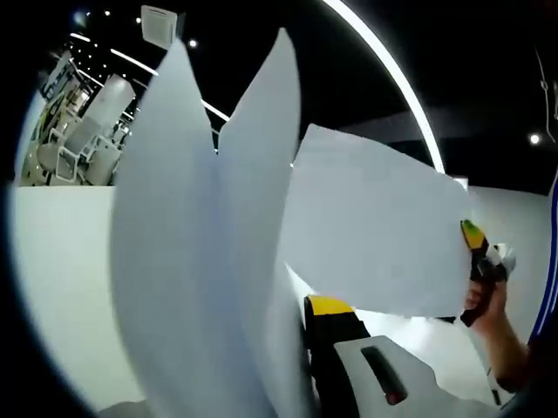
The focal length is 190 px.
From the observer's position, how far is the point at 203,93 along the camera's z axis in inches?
123.79

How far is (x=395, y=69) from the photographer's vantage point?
1.142 metres
